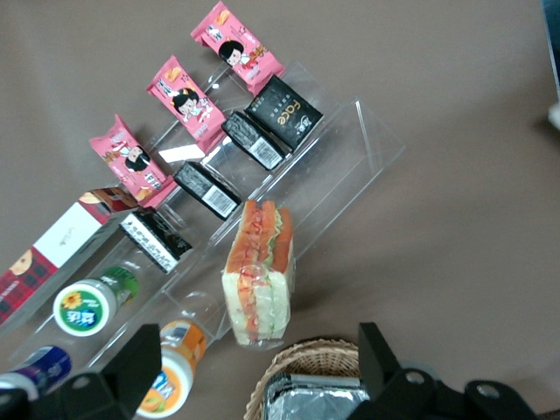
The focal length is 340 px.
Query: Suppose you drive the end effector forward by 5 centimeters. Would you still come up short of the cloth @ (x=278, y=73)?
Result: This photo doesn't show any cloth.
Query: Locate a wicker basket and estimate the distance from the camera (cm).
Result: (x=306, y=359), 46 centimeters
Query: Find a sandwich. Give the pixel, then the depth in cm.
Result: (x=258, y=276), 25 centimeters
